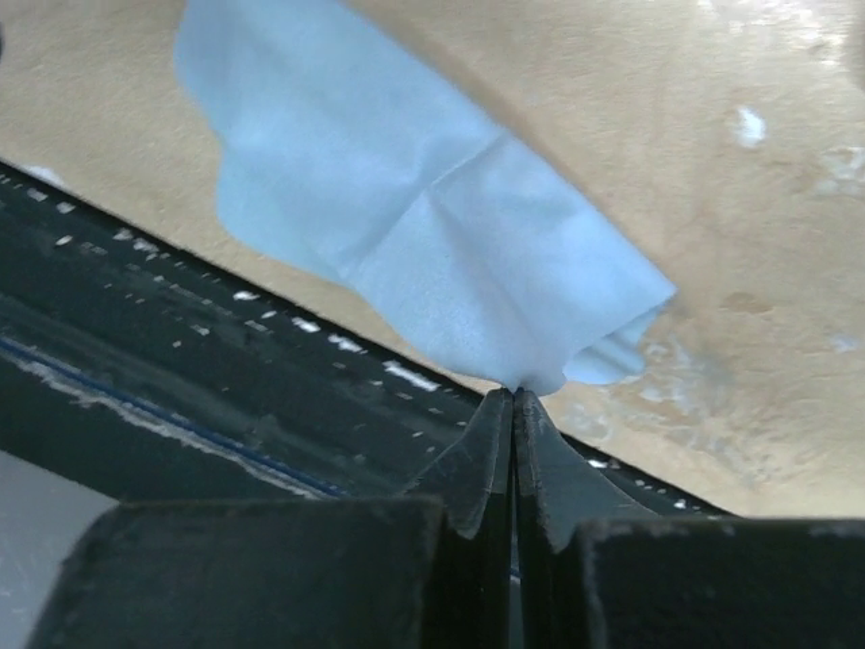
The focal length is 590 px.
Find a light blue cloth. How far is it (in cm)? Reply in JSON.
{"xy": [383, 188], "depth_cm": 14.2}
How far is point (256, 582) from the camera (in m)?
0.031
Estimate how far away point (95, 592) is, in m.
0.030
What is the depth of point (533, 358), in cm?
15.0
